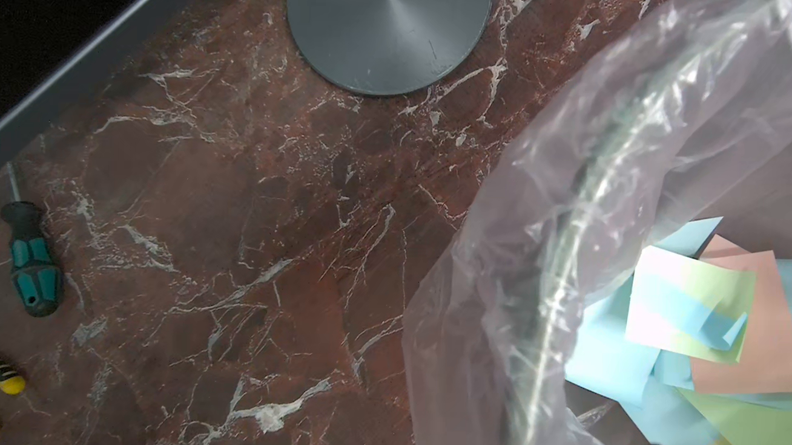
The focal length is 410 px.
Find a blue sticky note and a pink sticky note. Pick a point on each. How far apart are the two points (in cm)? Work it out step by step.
Blue sticky note: pixel (666, 418), depth ≈ 24.0 cm
Pink sticky note: pixel (768, 370), depth ≈ 21.3 cm
Offset in the image plane ≈ 5.2 cm
Depth offset = 24.0 − 21.3 = 2.7 cm
Distance = √(offset in the image plane² + depth offset²) = √(5.2² + 2.7²) = 5.9 cm
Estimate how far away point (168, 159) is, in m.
0.385
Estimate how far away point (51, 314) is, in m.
0.364
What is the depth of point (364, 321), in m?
0.348
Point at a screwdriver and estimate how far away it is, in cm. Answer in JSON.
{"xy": [37, 277], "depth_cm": 34.5}
